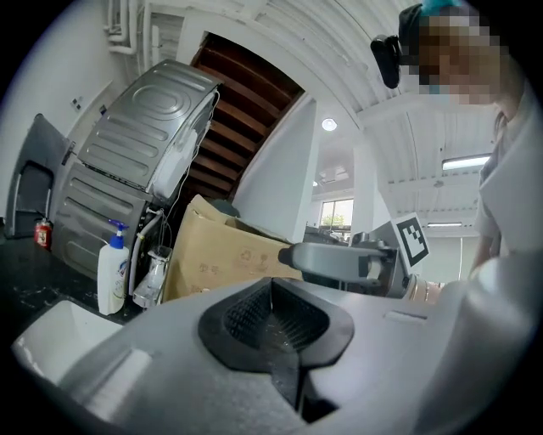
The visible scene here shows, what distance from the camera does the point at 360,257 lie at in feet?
0.347

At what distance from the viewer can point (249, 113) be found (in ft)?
4.486

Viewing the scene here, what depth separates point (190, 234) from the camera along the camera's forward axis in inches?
12.18

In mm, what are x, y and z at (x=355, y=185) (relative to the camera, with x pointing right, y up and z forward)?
(1058, 381, 1410)

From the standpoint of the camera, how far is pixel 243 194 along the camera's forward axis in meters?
1.962

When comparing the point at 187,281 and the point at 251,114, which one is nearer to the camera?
the point at 187,281

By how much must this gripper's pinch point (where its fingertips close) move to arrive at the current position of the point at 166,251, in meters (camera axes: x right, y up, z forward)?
(-0.254, -0.031, 0.136)

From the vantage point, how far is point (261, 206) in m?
1.308

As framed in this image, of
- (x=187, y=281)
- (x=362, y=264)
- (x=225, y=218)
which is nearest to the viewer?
(x=362, y=264)

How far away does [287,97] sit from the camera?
1.179 meters

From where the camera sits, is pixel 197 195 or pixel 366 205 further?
pixel 366 205

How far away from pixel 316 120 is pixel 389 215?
3.889m

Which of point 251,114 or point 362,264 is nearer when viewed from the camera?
point 362,264

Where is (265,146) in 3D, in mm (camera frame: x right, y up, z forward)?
(-90, 1009, 1719)

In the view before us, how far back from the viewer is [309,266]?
10.4 centimetres

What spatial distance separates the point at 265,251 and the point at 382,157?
264.4 centimetres

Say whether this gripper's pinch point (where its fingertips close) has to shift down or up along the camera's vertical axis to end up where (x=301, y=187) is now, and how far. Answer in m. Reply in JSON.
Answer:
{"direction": "up", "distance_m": 0.261}

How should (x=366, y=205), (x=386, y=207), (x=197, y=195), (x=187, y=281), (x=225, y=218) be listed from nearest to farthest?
1. (x=187, y=281)
2. (x=197, y=195)
3. (x=225, y=218)
4. (x=366, y=205)
5. (x=386, y=207)

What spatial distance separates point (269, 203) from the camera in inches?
47.32

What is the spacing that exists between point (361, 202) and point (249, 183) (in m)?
1.545

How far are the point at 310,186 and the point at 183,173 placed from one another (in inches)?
36.72

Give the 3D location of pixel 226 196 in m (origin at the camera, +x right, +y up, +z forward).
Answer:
(-0.815, 0.357, 2.263)

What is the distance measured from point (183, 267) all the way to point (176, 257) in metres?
0.040

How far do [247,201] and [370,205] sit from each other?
1.501 m

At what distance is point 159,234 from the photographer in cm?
68.7

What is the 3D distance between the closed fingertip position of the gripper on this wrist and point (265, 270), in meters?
0.331

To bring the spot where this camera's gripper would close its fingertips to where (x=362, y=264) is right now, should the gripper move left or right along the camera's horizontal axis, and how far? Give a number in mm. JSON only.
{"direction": "right", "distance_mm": 80}
